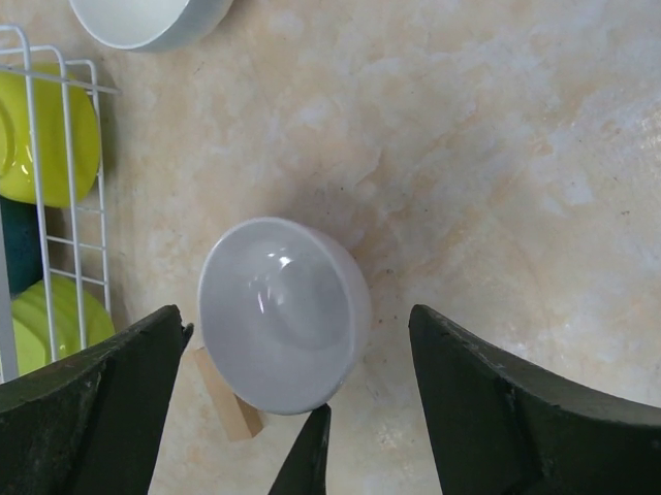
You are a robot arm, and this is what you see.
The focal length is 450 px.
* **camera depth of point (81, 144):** 314 millimetres.
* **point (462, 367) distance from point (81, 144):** 316 millimetres.
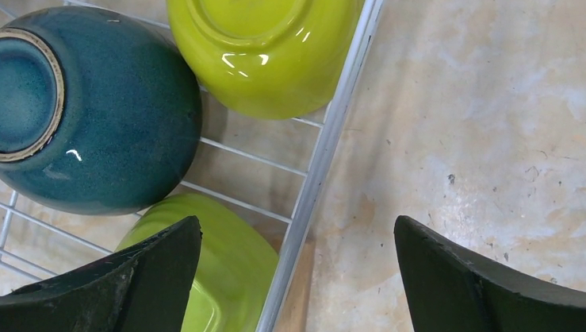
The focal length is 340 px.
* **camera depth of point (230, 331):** 165 millimetres.
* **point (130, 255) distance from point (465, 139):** 190 millimetres.
